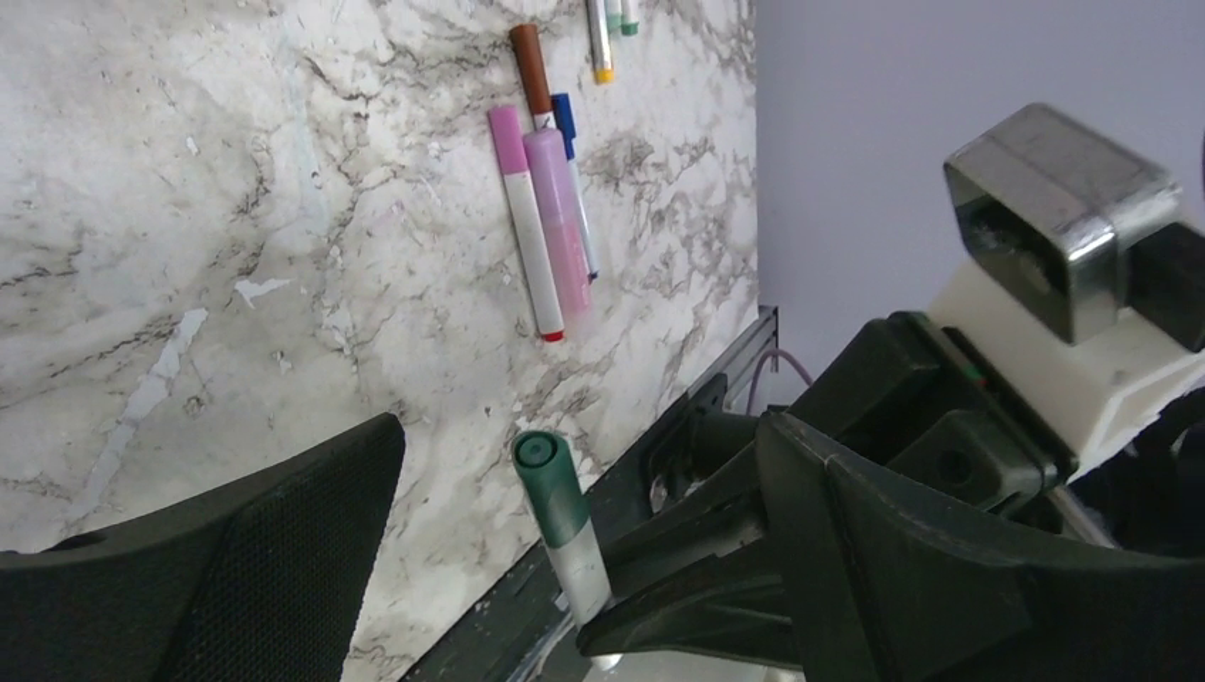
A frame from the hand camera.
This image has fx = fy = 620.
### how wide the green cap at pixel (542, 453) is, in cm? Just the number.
1

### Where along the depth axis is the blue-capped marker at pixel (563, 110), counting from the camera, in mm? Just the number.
318

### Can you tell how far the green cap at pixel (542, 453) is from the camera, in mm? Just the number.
127

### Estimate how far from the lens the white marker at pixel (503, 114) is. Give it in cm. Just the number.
28

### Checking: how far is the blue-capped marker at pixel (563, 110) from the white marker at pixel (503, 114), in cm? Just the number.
5

